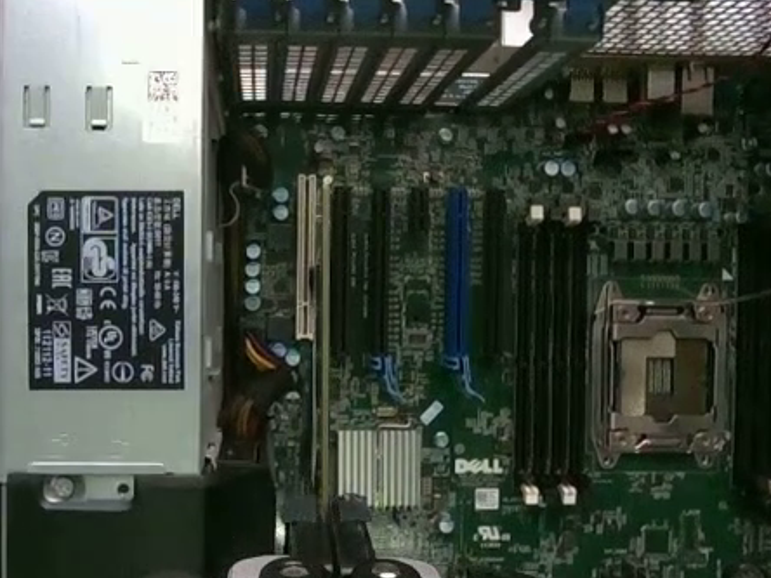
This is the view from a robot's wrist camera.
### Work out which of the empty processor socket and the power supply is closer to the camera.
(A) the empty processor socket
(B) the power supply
B

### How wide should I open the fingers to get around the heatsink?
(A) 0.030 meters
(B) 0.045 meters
B

